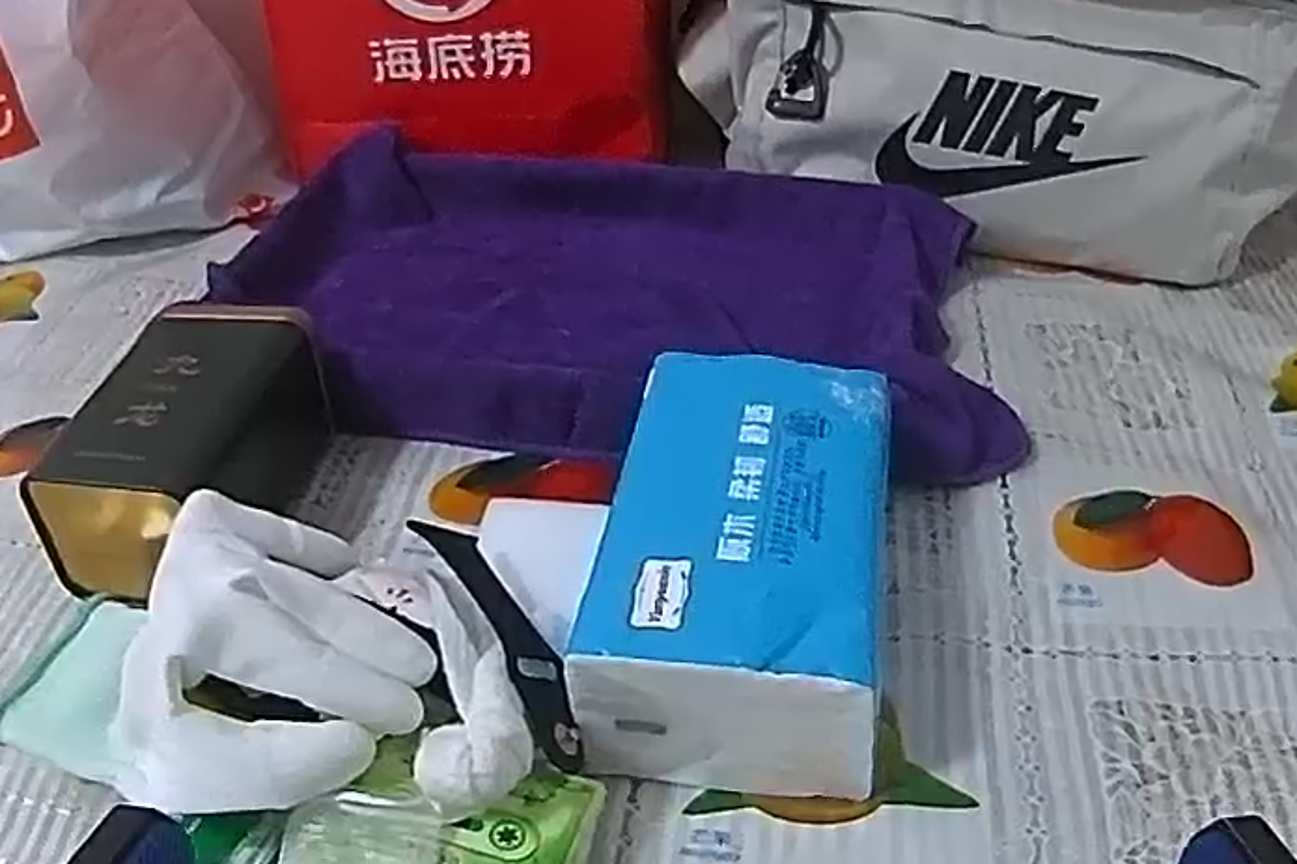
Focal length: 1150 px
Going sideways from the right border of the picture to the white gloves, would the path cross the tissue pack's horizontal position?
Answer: yes
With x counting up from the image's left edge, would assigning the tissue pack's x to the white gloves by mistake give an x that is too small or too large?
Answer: too large
